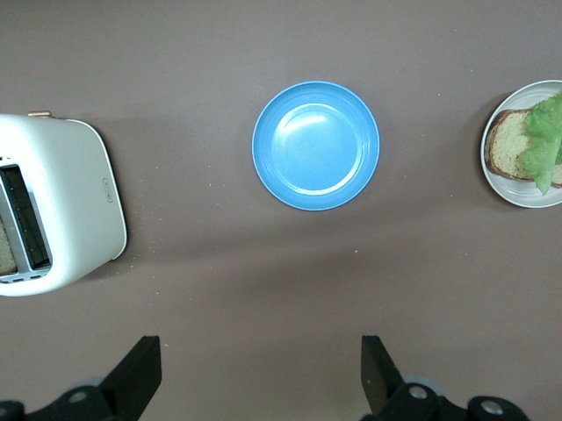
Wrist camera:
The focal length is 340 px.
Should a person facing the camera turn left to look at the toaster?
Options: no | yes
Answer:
no
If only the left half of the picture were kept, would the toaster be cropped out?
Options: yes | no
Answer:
no
